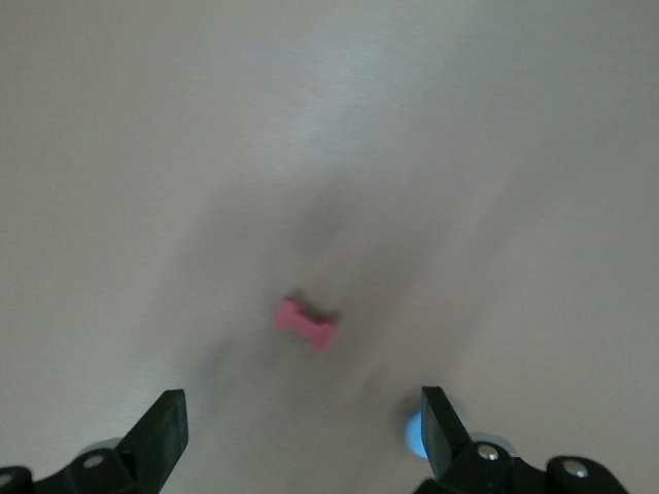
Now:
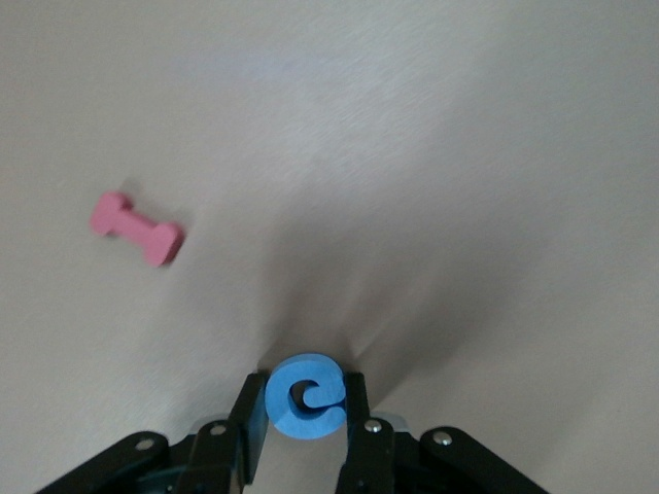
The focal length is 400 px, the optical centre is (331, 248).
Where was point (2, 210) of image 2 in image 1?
[202, 305]
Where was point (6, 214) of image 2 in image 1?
[204, 308]
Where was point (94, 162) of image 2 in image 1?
[273, 275]
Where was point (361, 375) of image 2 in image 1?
on the gripper
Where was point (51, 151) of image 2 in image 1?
[243, 266]
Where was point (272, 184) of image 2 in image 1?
[397, 297]
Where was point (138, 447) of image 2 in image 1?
on the gripper
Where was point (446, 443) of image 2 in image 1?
on the gripper
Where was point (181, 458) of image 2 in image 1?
on the gripper
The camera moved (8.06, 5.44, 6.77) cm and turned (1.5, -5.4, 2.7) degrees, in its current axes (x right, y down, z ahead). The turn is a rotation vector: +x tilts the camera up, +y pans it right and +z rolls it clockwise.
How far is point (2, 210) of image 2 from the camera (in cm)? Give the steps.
In image 1: (202, 305)
Lens distortion: small
Without the rotation = (202, 305) rotated by (-1.5, 5.4, -2.7) degrees = (245, 319)
Shift in x = 245 − 2 = 243 px
Pixels from centre = 245 − 331 = -86 px
Depth = (focal length × move right − pixels from centre × move ahead) / shift = (400 × 8.06 − (-86) × 6.77) / 243 = (3224 − (-582.22)) / 243 = 3806.22 / 243 = 15.7 cm
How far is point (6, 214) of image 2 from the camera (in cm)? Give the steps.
In image 1: (204, 308)
Lens distortion: small
Without the rotation = (204, 308) rotated by (-1.5, 5.4, -2.7) degrees = (247, 322)
Shift in x = 247 − 6 = 241 px
Pixels from centre = 247 − 331 = -84 px
Depth = (focal length × move right − pixels from centre × move ahead) / shift = (400 × 8.06 − (-84) × 6.77) / 241 = (3224 − (-568.68)) / 241 = 3792.68 / 241 = 15.7 cm
